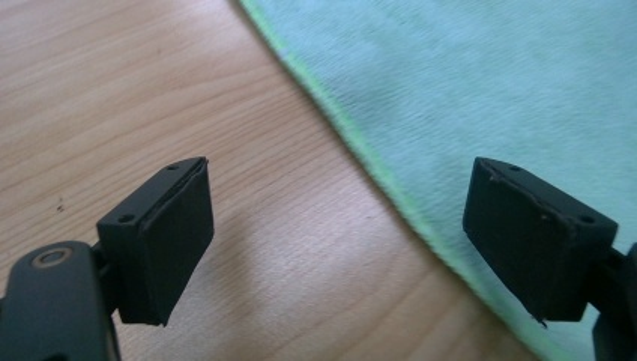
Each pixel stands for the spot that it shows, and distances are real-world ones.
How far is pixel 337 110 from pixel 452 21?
7.6 cm

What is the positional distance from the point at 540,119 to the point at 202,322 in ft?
0.473

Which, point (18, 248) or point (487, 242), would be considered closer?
point (487, 242)

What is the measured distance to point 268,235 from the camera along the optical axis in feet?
0.367

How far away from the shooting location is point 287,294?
10.3 centimetres

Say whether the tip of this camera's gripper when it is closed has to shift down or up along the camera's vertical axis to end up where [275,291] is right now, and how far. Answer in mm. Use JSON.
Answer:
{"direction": "down", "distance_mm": 40}

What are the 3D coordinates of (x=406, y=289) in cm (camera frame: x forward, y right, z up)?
(10.3, 2.8, -3.4)

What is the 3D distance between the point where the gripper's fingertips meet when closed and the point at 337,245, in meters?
0.027

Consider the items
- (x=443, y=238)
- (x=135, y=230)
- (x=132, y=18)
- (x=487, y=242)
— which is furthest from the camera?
(x=132, y=18)

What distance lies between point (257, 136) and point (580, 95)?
133 mm

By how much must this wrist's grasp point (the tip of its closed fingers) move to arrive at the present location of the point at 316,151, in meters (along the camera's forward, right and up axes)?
(0.018, -0.006, 0.007)

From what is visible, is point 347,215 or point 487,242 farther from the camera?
point 347,215

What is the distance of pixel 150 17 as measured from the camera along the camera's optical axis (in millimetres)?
162

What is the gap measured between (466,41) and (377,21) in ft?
0.137

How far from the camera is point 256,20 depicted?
159 millimetres

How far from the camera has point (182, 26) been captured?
0.519 feet

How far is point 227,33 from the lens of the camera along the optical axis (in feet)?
0.510

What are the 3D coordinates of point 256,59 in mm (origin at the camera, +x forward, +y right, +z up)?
(147, -28, 55)

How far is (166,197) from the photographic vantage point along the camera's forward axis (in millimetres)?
75

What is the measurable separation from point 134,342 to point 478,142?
0.136 meters

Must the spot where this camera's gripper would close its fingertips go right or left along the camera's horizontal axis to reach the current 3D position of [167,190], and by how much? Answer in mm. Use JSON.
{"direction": "left", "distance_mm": 40}

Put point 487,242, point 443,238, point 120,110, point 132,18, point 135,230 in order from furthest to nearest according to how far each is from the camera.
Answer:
1. point 132,18
2. point 120,110
3. point 443,238
4. point 487,242
5. point 135,230

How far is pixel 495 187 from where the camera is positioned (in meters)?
0.083

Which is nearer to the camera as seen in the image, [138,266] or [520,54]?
[138,266]

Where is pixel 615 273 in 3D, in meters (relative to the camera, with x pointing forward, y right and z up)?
(0.062, 0.056, -0.018)

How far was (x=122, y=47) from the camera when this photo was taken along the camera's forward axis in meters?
0.153

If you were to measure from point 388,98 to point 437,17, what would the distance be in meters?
0.056
